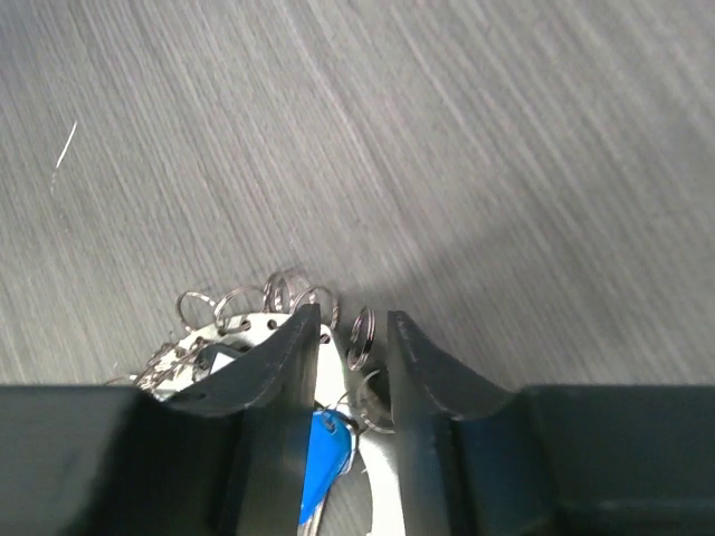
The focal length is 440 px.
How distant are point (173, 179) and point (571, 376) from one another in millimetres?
173

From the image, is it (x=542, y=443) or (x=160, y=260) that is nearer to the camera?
(x=542, y=443)

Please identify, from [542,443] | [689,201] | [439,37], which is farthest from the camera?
[439,37]

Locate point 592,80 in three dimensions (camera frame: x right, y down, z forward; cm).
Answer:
(7.8, -6.2, 14.4)

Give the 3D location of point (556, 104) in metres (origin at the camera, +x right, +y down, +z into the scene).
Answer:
(0.067, -0.055, 0.147)

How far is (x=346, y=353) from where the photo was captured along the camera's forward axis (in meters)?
0.165

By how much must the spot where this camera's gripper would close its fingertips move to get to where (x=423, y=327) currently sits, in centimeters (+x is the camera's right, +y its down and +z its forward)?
(2.6, 0.4, 0.8)

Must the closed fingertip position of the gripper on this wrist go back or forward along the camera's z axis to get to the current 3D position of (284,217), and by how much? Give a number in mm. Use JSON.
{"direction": "forward", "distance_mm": 24}

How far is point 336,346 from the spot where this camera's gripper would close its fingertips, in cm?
2.0

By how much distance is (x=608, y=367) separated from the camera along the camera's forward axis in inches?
5.53

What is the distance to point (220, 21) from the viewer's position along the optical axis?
184 millimetres

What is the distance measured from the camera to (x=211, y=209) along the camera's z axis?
0.599ft

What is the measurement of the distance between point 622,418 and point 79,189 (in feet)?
0.761

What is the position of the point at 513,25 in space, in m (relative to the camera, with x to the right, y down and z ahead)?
(0.054, -0.085, 0.151)

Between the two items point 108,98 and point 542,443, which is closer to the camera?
point 542,443

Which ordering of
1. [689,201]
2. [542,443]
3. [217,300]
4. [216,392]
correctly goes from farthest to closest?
[217,300] > [689,201] > [216,392] > [542,443]

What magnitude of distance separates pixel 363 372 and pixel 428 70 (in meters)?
0.113

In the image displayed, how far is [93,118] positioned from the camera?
202 millimetres

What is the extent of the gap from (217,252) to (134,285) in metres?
0.044

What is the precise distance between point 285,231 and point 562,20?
0.123 meters

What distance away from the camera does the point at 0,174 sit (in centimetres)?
21.7

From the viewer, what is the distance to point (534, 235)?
148 mm

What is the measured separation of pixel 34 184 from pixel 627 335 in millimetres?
262

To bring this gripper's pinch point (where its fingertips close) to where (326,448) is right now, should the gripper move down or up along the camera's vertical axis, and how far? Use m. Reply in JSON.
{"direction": "down", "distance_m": 0.045}

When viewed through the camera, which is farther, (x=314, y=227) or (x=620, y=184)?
(x=314, y=227)

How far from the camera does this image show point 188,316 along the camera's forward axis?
184 millimetres

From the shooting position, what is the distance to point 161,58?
192mm
